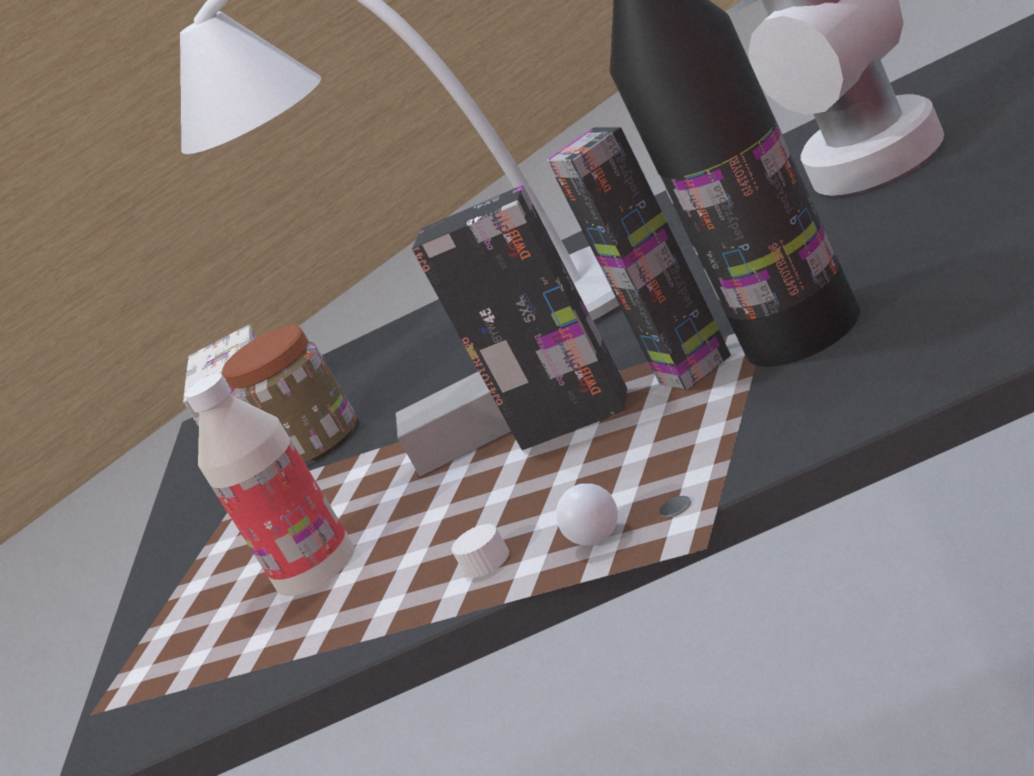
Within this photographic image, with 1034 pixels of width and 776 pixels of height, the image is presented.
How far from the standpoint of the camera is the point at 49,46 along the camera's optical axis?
14.897 feet

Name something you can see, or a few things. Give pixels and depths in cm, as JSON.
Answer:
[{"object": "coin", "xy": [675, 506], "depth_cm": 114.8}, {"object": "bottle", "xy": [267, 490], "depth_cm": 127.0}]

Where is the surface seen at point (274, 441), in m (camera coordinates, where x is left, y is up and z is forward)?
(0.172, -0.038, 1.271)

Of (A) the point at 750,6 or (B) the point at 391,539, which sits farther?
(A) the point at 750,6

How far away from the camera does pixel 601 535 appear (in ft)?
3.744

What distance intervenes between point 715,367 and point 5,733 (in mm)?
2607

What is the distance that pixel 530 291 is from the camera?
127.8 cm

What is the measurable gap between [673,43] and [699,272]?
1.136 feet

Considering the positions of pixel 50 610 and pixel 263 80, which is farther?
pixel 50 610

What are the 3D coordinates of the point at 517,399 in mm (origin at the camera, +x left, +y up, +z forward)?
(0, -9, 1319)

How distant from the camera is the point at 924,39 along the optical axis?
459.6 centimetres

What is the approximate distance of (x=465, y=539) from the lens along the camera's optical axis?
1.207 m

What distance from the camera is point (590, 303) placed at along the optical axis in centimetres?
148.6

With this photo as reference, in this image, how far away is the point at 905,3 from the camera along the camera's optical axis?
4.947 meters

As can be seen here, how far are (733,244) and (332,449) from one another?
45.0 cm

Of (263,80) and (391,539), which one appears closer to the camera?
(391,539)

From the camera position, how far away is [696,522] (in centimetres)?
112.2

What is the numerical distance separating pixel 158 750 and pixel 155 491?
3220 mm
